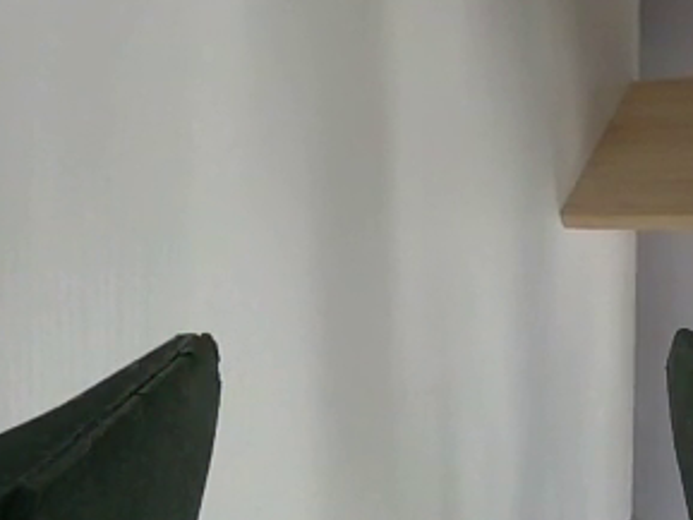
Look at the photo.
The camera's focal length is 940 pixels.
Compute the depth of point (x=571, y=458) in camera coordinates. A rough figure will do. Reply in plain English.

It's about 748 millimetres away.

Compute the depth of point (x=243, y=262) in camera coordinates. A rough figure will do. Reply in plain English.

It's about 442 millimetres away.

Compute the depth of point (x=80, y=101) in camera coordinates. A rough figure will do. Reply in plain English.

It's about 368 millimetres away.

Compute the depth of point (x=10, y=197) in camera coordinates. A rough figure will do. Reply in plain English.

It's about 346 millimetres away.

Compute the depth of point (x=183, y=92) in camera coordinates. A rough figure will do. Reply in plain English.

It's about 408 millimetres away.

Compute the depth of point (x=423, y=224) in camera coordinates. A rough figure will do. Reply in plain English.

It's about 563 millimetres away.

